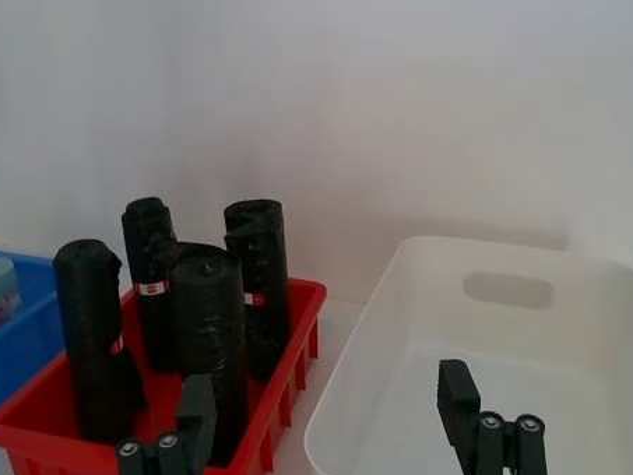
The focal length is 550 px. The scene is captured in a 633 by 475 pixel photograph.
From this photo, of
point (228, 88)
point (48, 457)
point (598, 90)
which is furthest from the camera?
point (228, 88)

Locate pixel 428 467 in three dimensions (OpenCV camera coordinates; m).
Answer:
(0.082, 0.169, 0.412)

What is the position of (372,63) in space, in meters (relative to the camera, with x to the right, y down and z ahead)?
(0.053, -0.166, 0.518)

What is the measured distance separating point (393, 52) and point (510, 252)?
0.697ft

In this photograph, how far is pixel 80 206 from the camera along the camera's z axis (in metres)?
0.685

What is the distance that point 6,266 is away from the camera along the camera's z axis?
0.523 meters

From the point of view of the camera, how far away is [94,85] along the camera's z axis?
2.001ft

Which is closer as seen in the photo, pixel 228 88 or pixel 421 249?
pixel 421 249

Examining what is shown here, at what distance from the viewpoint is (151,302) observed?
1.564 ft

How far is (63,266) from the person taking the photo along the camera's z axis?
1.178 ft

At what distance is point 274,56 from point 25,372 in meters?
0.372

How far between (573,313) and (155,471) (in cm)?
43.1

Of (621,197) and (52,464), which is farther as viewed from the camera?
(621,197)

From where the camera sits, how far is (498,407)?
46.4 cm

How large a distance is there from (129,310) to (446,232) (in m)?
0.318

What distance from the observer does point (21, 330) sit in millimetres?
468

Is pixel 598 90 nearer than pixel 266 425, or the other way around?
pixel 266 425

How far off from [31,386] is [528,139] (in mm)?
459

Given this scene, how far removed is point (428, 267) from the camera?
1.680ft

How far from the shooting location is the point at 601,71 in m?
0.466

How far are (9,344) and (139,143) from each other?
0.867ft

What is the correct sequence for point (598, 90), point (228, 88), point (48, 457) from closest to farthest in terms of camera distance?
point (48, 457)
point (598, 90)
point (228, 88)

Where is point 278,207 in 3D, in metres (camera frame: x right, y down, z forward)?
(-0.030, -0.024, 0.443)
